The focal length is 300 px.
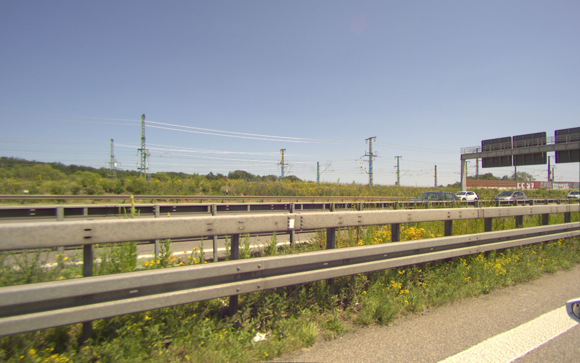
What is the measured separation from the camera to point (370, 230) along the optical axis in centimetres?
598

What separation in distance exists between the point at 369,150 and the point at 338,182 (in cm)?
2652

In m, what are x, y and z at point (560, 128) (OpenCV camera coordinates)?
(35.48, -6.97, 39.29)

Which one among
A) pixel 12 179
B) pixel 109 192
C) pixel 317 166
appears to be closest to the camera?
pixel 109 192

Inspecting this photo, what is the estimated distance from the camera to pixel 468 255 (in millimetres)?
5142

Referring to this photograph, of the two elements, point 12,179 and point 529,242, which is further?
point 12,179

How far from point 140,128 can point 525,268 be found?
1839 inches

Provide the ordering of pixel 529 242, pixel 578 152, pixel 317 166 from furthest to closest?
pixel 317 166 > pixel 578 152 > pixel 529 242

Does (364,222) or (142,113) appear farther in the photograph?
(142,113)

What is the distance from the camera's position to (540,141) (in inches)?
1619

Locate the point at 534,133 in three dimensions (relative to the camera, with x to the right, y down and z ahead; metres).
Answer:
(34.07, -6.80, 41.77)

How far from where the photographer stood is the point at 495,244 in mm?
5330

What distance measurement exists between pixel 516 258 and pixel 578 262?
1666 millimetres

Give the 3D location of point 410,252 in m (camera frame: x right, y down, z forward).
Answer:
(1.68, 0.93, 4.23)

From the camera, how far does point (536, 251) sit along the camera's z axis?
5.95m

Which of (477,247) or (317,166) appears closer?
(477,247)

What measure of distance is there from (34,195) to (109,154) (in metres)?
46.6

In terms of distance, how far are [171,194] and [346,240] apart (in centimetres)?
2140

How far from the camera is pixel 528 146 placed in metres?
41.3

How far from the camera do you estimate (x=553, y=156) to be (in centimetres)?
3979

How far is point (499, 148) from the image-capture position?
44.4 metres

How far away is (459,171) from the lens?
163ft

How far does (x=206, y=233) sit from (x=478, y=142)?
55272 millimetres
